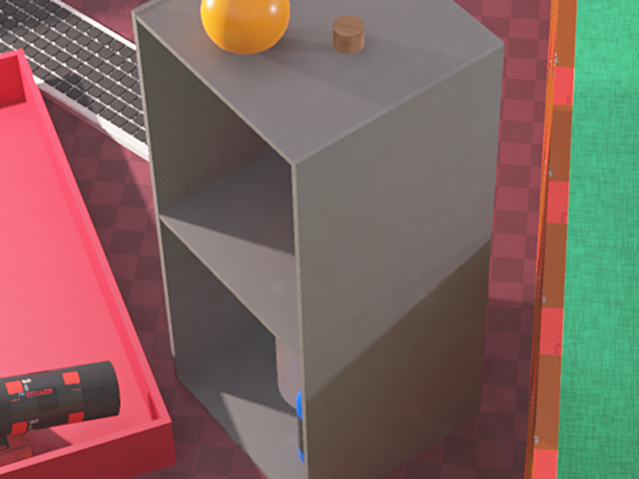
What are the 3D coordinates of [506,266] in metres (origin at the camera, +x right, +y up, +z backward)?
(0.214, -0.031, -2.346)

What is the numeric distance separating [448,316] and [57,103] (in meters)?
0.711

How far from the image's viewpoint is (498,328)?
2.286 metres

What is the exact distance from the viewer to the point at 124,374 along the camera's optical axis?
2.250 metres

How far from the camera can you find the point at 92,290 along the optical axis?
2.330 metres

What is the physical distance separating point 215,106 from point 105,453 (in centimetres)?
39.0

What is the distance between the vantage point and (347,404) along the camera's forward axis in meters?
2.016

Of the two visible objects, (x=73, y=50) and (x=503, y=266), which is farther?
(x=73, y=50)

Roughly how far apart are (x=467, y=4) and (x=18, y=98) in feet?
1.924

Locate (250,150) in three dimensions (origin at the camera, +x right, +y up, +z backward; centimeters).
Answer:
(-7.0, 9.0, -207.2)

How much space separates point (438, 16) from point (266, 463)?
0.573 m

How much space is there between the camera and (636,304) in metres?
3.351

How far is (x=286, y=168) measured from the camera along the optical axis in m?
2.079

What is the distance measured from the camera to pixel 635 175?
354.1 cm

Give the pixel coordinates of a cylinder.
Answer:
(348, 34)

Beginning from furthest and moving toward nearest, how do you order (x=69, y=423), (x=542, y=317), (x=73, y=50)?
(x=73, y=50) → (x=69, y=423) → (x=542, y=317)

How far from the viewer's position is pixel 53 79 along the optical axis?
2.539 meters

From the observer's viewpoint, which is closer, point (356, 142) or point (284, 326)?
point (356, 142)
